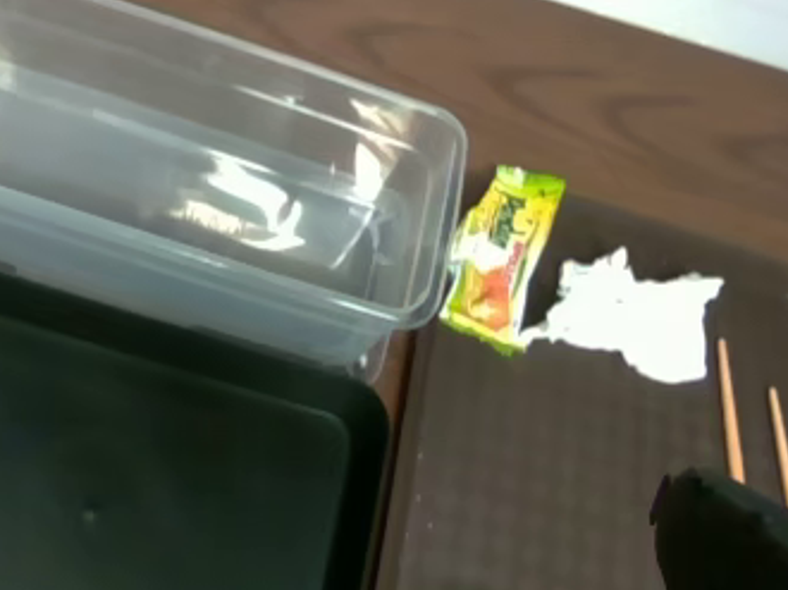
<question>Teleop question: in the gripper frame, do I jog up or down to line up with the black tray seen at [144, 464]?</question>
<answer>down</answer>
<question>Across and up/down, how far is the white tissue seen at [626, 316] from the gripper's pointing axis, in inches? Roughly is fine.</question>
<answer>8 inches to the right; 7 inches down</answer>
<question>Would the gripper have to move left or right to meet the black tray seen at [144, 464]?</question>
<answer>left</answer>
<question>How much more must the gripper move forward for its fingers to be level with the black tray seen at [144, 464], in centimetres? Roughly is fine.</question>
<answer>about 24 centimetres</answer>
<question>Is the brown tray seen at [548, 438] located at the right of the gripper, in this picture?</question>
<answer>yes</answer>
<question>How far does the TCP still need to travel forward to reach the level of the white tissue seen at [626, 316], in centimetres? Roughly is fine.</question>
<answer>about 34 centimetres</answer>
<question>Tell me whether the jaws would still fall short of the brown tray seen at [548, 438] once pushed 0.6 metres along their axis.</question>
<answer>no</answer>
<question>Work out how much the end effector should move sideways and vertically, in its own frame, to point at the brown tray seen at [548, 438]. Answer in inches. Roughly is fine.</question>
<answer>6 inches to the right; 9 inches down</answer>
